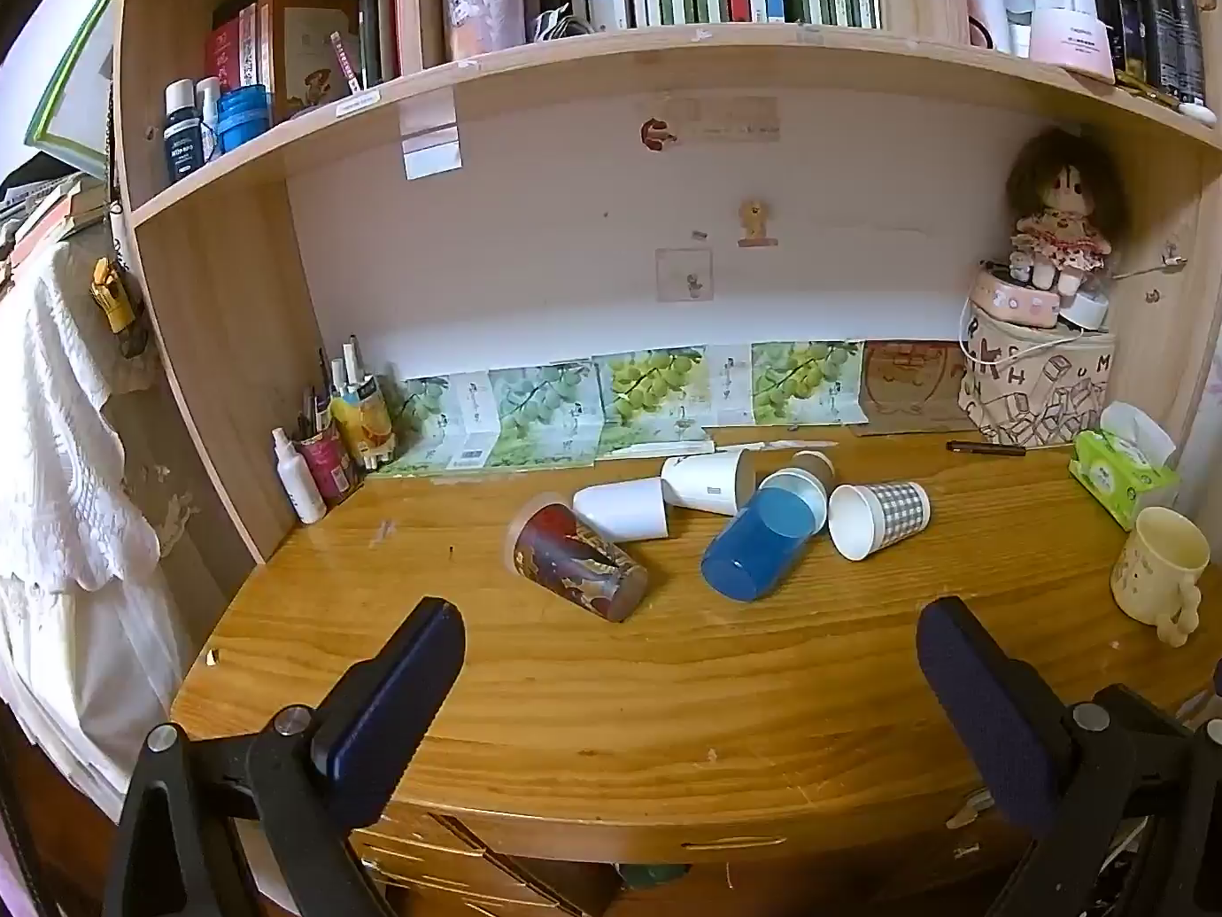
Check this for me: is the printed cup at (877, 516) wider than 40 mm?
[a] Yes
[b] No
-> [a]
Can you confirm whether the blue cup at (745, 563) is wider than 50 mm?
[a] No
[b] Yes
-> [b]
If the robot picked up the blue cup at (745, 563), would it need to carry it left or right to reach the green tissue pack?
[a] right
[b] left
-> [a]
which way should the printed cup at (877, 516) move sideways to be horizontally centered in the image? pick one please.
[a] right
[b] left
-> [b]
